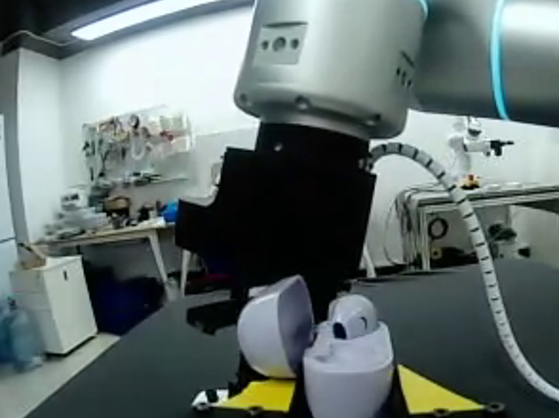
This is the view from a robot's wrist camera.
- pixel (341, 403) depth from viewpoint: 0.3 ft.
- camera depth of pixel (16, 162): 9.8 ft.
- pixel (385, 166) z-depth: 9.8 ft.
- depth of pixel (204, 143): 10.7 ft.
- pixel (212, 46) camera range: 10.6 ft.
